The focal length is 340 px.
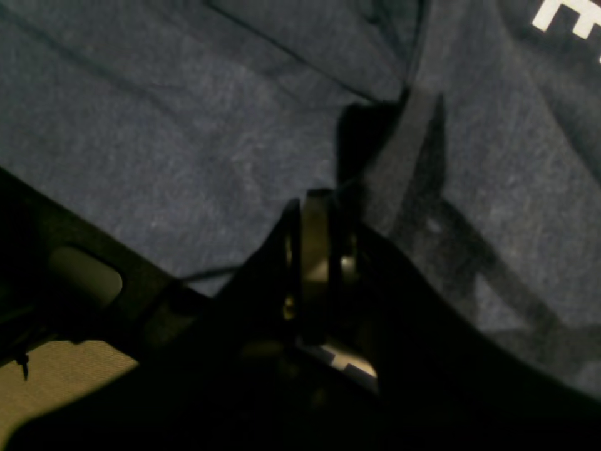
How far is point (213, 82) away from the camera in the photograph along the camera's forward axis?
0.507ft

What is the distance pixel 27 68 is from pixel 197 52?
8.1 centimetres

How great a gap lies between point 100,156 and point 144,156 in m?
0.02

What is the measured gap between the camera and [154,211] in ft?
0.55

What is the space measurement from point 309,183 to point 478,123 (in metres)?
0.08

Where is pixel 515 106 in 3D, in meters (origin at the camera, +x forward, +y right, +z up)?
(0.138, 0.091, 0.050)

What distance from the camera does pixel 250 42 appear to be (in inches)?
5.83

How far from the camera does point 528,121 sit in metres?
0.14

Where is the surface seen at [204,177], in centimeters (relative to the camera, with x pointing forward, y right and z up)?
(16.1, -4.4, 2.2)

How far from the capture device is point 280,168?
0.509 ft

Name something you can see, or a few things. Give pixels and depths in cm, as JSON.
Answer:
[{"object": "t-shirt", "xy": [404, 138], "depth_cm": 14.5}]

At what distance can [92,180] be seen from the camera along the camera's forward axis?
0.550 feet

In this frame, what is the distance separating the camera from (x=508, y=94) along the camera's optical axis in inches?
5.43

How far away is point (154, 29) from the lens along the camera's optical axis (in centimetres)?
15.4

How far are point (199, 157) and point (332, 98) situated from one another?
66mm
